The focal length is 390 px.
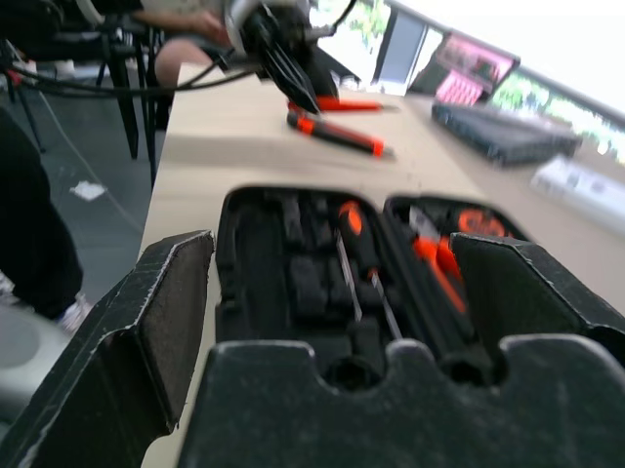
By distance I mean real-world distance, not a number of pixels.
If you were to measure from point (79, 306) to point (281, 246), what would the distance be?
78.2 cm

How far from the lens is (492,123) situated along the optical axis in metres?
0.621

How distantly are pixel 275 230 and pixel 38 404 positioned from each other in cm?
28.8

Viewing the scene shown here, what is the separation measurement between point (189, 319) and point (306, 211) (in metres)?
0.279

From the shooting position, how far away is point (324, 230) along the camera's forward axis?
340mm

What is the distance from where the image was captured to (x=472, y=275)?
91 mm

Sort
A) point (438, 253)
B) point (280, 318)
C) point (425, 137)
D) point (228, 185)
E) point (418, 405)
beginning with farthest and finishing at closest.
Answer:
point (425, 137), point (228, 185), point (438, 253), point (280, 318), point (418, 405)

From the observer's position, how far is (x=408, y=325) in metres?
0.270

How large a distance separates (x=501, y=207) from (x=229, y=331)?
38.2 centimetres

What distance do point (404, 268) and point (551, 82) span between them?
813 millimetres

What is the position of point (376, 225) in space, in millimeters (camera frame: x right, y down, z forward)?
(62, -7, 347)

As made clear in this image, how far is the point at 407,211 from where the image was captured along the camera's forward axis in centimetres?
38.0

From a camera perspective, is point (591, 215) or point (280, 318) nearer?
point (280, 318)

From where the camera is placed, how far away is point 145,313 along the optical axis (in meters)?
0.060

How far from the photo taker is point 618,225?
0.462m

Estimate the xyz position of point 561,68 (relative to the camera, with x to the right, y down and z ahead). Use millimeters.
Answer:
(578, -377, 869)

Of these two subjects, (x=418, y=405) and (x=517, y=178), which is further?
(x=517, y=178)

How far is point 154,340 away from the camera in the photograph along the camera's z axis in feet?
0.201

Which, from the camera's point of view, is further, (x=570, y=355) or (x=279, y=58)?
(x=279, y=58)

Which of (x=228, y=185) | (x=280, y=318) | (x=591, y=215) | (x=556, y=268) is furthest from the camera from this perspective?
(x=591, y=215)

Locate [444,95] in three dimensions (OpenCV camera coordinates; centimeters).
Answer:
(35.8, -36.2, 100.1)

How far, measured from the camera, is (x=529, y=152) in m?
0.591

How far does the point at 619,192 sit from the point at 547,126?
195 millimetres
